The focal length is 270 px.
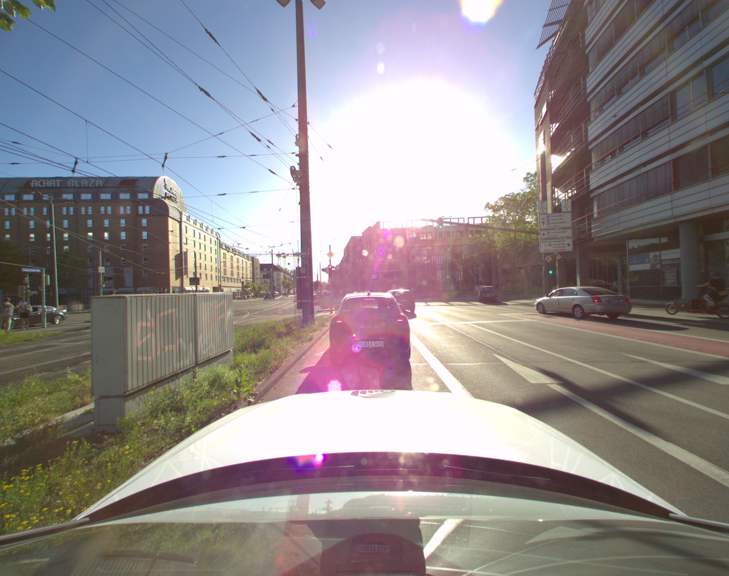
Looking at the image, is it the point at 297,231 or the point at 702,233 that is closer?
the point at 297,231

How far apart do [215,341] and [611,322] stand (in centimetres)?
1387

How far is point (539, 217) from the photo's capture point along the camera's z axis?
20.3m

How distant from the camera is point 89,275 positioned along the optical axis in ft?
156

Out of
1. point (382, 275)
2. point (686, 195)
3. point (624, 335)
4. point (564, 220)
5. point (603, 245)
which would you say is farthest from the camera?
point (382, 275)

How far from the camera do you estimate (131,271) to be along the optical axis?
5478cm

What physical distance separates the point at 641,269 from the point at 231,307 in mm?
23721

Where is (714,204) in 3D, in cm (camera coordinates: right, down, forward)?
(1456, -341, 1152)

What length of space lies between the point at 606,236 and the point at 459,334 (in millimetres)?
15865

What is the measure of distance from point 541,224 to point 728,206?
9381 millimetres

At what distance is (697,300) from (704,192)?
487cm

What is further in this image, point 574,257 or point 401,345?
point 574,257

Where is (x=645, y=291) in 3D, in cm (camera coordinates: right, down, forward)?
(1760, 31, 1738)

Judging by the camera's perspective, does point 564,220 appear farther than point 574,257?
No

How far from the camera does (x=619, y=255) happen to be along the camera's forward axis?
26.1m

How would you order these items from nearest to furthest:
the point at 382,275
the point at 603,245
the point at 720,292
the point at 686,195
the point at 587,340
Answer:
the point at 587,340, the point at 720,292, the point at 686,195, the point at 603,245, the point at 382,275

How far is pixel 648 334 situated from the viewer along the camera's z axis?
8.26 meters

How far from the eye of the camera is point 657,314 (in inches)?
489

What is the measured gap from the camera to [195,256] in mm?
63488

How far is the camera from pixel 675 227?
15040 millimetres

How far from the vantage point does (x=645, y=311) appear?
13.4 m

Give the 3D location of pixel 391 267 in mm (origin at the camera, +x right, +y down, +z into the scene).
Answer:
(6071, -4996, 74725)

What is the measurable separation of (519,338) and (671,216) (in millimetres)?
12647
